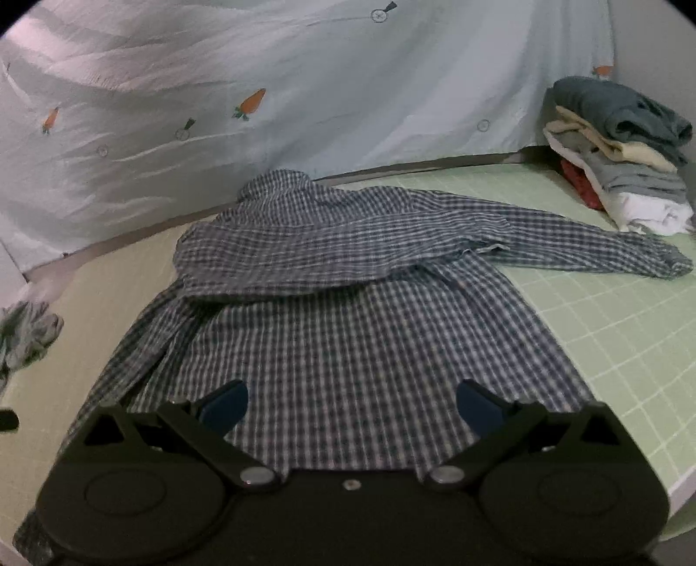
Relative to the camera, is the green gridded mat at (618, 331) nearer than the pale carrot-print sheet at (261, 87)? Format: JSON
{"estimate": true}
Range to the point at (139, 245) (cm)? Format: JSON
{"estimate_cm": 59.3}
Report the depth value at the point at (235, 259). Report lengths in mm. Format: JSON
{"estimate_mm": 407}
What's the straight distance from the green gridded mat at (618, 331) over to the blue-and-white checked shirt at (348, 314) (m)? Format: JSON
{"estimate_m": 0.293}
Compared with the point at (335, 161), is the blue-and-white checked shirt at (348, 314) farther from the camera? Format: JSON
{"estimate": false}
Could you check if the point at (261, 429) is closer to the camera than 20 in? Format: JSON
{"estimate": true}
